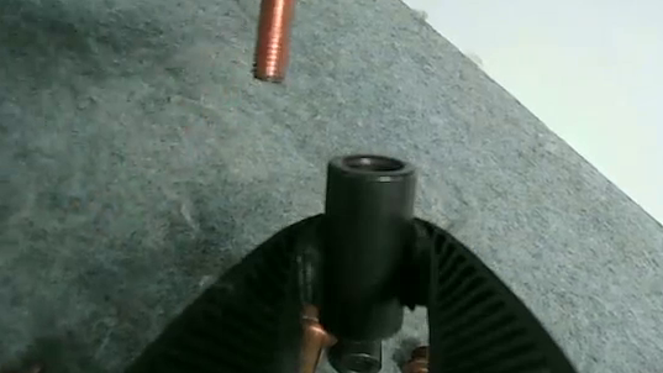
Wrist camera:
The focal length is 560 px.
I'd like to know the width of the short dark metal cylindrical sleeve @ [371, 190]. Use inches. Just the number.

0.8

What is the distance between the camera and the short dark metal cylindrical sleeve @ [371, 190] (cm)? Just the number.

12.0

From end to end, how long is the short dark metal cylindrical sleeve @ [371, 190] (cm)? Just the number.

4.2

